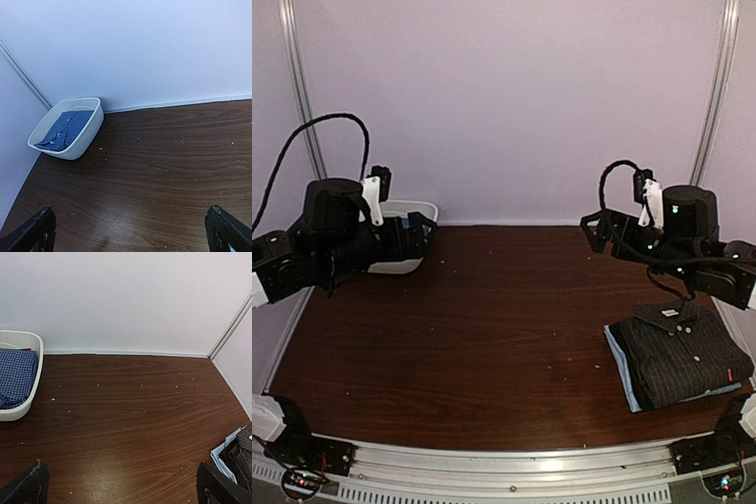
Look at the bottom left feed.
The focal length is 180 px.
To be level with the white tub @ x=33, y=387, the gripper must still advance 25 centimeters.
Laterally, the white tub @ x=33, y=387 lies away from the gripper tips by 19 centimeters left.
